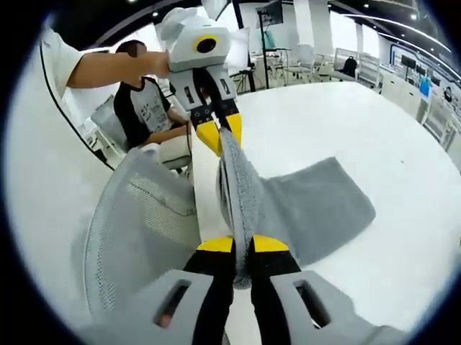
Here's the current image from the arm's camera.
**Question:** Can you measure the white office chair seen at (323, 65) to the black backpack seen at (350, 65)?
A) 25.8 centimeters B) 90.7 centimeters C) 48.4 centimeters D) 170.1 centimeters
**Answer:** B

